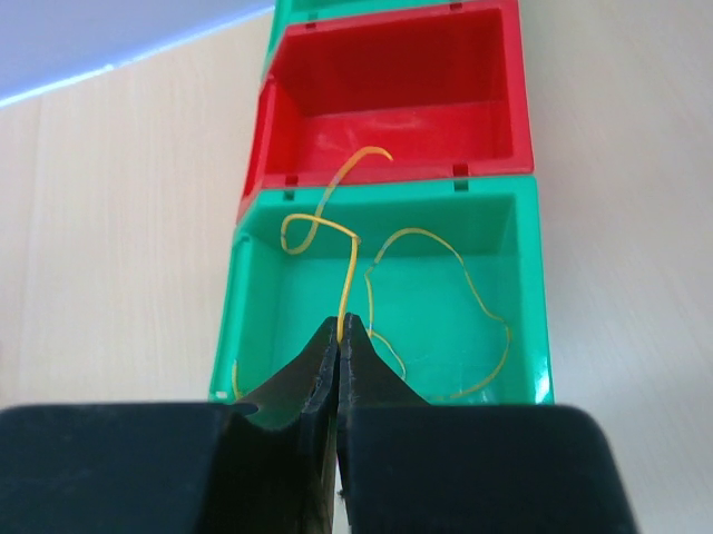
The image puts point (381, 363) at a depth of ten centimetres.
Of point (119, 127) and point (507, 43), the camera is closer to point (507, 43).
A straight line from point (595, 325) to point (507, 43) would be seventeen centimetres long.
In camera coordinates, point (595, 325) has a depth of twenty-five centimetres.
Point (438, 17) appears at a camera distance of twenty-six centimetres.
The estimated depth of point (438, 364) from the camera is twenty-six centimetres.
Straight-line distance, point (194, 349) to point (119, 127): twenty-three centimetres.
